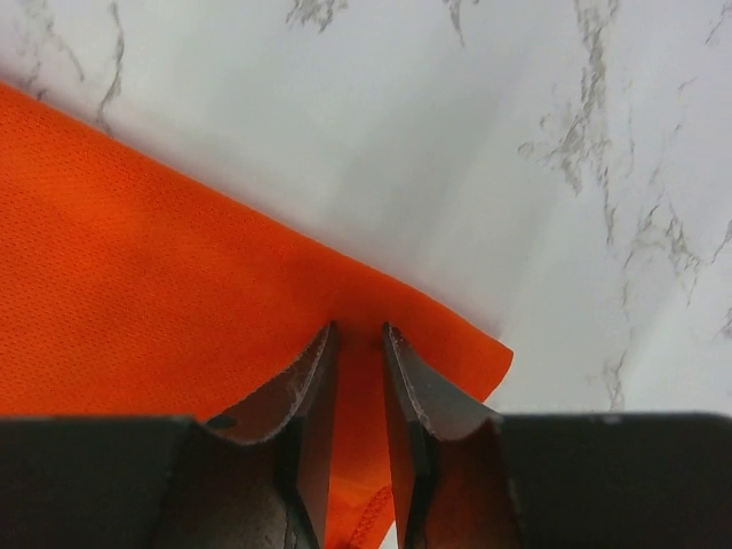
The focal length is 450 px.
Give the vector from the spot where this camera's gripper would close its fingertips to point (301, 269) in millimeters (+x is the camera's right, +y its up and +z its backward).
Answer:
(-18, 23, 9)

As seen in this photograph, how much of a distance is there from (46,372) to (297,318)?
2.83 inches

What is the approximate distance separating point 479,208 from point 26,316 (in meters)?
0.143

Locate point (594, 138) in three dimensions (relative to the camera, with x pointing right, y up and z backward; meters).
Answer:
(0.087, 0.052, -0.168)

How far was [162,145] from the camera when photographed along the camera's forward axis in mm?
126

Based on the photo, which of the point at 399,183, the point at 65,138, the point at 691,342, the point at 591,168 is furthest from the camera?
the point at 691,342

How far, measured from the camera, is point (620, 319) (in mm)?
193

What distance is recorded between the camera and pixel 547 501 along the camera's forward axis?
0.030m

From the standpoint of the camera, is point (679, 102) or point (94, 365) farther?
point (679, 102)

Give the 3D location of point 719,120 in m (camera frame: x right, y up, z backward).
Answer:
(0.148, 0.065, -0.184)

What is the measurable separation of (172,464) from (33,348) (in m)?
0.119

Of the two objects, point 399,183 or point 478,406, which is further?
point 399,183

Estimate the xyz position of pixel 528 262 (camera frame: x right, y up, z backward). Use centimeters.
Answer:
(6.4, 0.5, -17.2)

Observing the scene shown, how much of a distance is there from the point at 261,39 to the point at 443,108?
0.061 metres

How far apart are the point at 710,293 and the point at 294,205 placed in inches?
7.78

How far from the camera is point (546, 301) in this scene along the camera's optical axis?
0.179 metres

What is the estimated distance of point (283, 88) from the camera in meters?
0.132

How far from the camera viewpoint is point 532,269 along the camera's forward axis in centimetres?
17.3

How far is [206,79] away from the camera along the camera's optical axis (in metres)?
0.125

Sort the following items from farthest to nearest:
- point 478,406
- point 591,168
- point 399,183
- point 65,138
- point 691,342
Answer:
point 691,342 → point 591,168 → point 399,183 → point 65,138 → point 478,406

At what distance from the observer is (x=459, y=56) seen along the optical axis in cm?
14.5

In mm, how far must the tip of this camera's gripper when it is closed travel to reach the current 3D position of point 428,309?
27

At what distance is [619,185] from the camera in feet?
0.579

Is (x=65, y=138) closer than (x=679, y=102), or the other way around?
(x=65, y=138)

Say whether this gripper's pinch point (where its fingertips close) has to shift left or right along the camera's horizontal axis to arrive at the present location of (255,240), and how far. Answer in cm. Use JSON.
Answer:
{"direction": "left", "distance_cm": 3.1}

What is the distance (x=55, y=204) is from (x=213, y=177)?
0.135ft

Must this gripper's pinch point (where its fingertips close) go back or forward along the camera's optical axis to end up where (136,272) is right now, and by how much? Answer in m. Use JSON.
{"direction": "back", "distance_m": 0.023}
